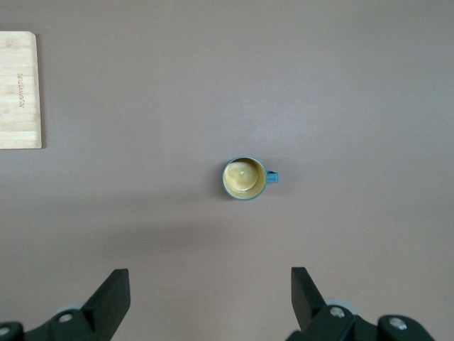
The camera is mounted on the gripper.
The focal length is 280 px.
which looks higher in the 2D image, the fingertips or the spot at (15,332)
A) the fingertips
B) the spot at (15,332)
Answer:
A
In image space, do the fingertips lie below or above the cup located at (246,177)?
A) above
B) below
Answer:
B
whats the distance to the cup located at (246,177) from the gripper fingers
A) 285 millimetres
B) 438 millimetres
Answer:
B
